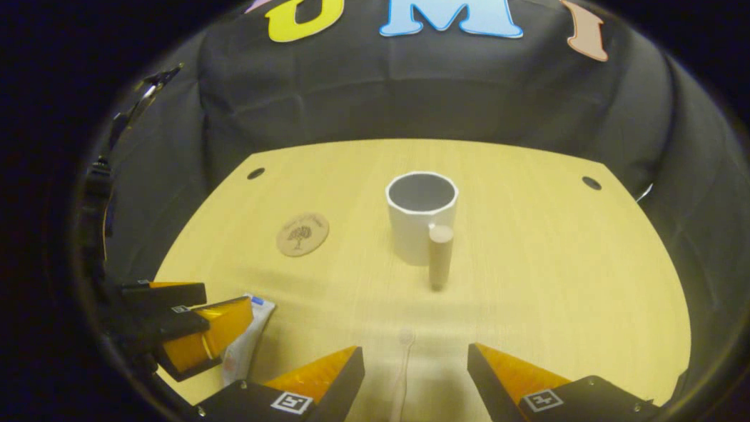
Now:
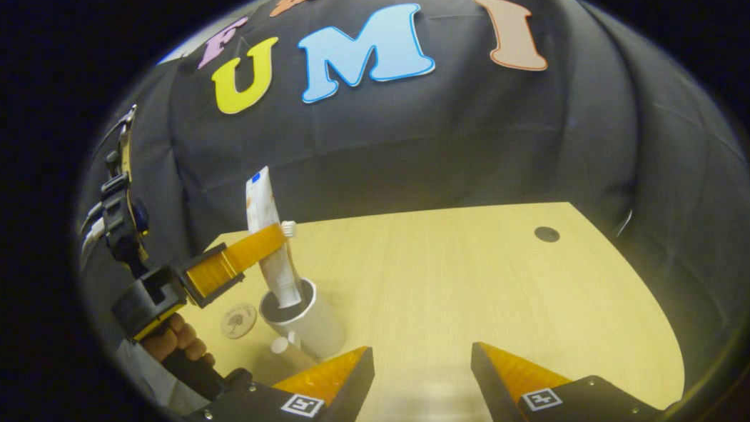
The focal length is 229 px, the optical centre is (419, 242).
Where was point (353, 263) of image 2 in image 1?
hidden
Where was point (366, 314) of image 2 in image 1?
[466, 221]
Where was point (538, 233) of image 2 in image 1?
[585, 181]
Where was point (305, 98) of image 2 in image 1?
[383, 32]
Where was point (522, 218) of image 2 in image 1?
[569, 167]
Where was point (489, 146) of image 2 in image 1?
[551, 104]
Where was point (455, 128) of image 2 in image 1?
[527, 83]
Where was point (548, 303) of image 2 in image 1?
[601, 232]
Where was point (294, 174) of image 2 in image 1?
[358, 94]
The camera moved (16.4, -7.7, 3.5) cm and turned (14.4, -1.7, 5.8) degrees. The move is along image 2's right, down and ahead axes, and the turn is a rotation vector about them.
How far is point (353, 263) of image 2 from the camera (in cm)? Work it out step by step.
Match in image 1: hidden, so can't triangulate
Depth by eye ≈ 42.5 cm
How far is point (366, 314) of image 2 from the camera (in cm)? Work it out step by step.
Match in image 1: (466, 221)
Lens distortion: too large to triangulate
Depth by eye ≈ 32.0 cm
